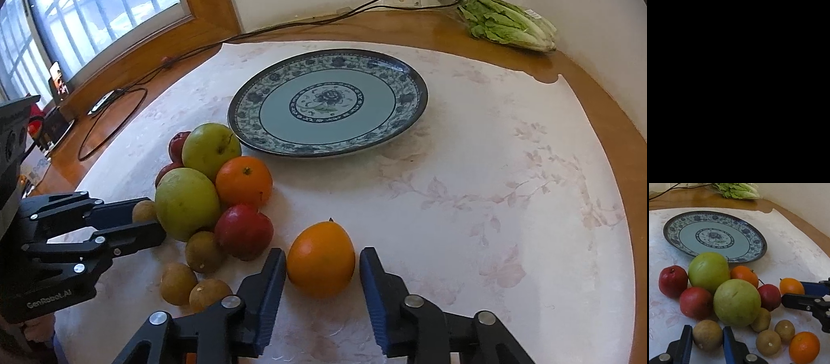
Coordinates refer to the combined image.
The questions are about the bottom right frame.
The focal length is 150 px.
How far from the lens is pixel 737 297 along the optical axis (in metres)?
0.121

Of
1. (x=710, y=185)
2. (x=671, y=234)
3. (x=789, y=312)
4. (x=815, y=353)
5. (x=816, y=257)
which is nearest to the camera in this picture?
(x=815, y=353)

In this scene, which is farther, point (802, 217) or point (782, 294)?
point (802, 217)

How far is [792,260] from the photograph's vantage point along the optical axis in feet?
0.922

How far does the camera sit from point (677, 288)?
134 millimetres

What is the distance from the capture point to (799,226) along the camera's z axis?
532 millimetres

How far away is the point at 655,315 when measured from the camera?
123 mm

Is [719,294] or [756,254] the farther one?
[756,254]

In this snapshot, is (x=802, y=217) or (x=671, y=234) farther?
(x=802, y=217)

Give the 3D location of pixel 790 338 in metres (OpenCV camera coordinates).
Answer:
(0.059, 0.066, 0.139)

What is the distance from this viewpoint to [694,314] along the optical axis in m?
0.122

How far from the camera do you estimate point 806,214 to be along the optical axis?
63.6cm

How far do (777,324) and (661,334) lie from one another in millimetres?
119

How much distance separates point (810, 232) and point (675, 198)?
20.20 inches

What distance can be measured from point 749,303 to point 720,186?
535 millimetres

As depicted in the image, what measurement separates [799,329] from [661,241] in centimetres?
24.4

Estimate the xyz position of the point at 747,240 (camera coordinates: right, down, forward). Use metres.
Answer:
(0.017, -0.062, 0.270)

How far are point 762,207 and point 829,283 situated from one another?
455 millimetres

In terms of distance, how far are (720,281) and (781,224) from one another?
13.92 inches

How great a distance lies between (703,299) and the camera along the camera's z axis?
12.4cm

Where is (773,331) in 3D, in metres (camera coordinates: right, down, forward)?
(0.035, 0.055, 0.133)

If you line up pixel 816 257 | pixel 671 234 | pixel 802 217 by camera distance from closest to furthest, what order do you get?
pixel 671 234 → pixel 816 257 → pixel 802 217

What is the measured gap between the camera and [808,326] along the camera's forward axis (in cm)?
17.7
